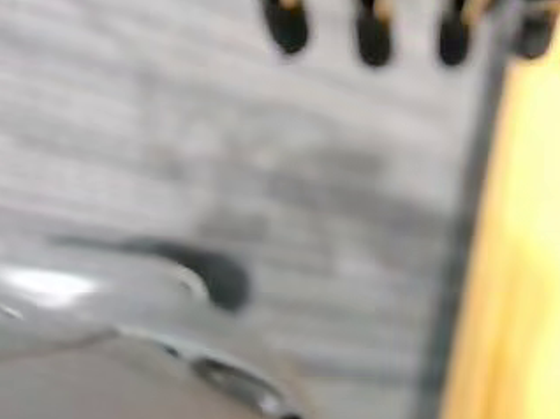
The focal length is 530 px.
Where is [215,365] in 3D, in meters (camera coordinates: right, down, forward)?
(-0.016, 0.042, 0.155)

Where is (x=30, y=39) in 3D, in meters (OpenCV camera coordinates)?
(-0.227, -0.161, 0.545)

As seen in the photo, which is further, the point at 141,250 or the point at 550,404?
the point at 141,250

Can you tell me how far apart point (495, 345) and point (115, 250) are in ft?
1.176

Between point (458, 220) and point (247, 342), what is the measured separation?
48.1cm

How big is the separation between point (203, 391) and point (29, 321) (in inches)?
3.32

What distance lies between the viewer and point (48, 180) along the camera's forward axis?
0.543 metres

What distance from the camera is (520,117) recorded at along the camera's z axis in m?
0.437

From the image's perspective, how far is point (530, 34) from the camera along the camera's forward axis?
0.131m

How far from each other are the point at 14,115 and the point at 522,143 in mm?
460

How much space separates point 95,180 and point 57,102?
8.0 centimetres

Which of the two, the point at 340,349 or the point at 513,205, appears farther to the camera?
the point at 340,349

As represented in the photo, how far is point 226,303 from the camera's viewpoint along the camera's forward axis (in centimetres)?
56.0

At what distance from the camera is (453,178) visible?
0.599 m

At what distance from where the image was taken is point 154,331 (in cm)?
16.7

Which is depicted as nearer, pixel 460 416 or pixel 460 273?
pixel 460 416

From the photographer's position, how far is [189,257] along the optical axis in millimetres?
556

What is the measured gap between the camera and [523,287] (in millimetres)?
409

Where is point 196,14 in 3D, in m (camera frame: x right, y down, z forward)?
(-0.084, -0.202, 0.564)

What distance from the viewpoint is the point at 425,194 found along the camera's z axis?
23.35 inches

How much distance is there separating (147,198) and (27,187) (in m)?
0.100
